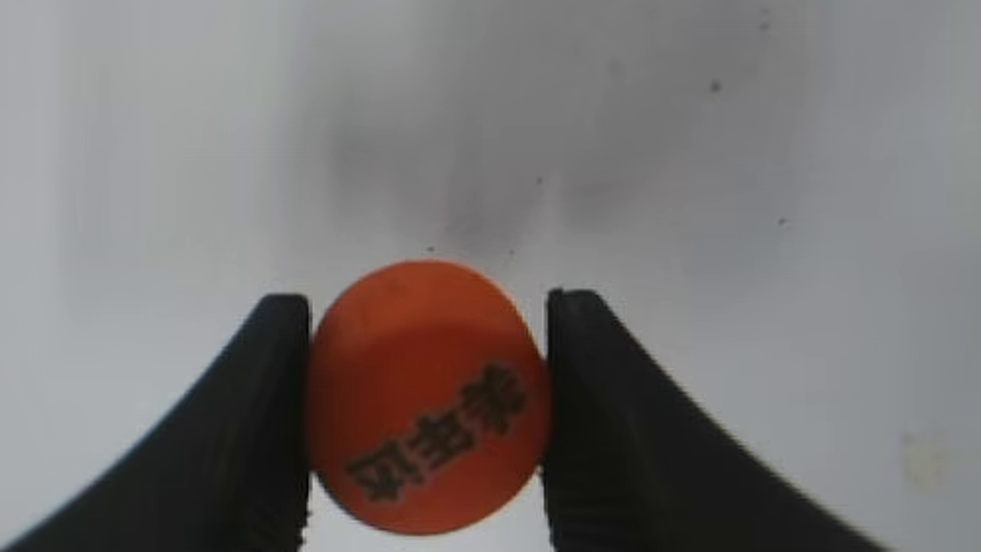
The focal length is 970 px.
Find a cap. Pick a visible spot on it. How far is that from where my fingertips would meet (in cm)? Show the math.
Where the fingertips would meet: pixel (432, 368), depth ≈ 12.1 cm
Cap: pixel (428, 400), depth ≈ 10.6 cm
Ahead = object depth - fingertip depth = 10.6 - 12.1 = -1.5 cm
Right of the fingertips ≈ 0.0 cm
Down from the fingertips ≈ 0.0 cm
Distance = sqrt(ahead^2 + right^2 + down^2) = sqrt((-1.5)^2 + 0.0^2 + 0.0^2) = 1.5 cm
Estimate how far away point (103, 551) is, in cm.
7.0
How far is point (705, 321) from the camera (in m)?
0.143
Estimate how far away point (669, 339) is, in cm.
14.4
